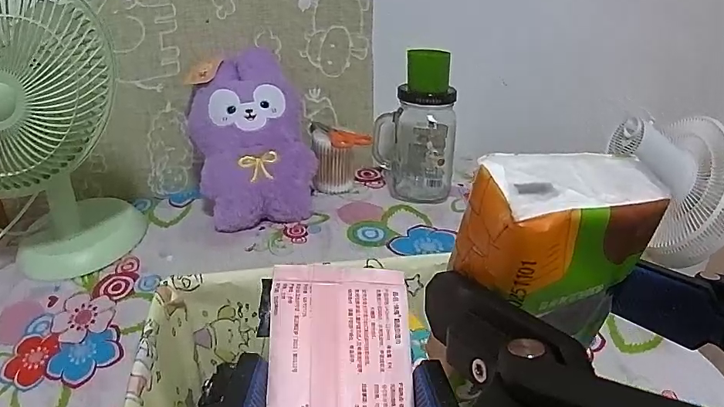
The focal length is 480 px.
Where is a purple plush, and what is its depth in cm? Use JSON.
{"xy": [251, 147], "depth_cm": 51.4}
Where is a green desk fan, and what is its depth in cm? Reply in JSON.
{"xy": [11, 93], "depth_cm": 31.6}
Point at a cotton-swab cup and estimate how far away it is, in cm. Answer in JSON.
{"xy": [336, 162], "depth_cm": 59.3}
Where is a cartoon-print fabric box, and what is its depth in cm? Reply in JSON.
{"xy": [166, 371], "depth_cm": 24.7}
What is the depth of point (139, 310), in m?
0.411
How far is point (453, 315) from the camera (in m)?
0.113
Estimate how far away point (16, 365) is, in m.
0.340
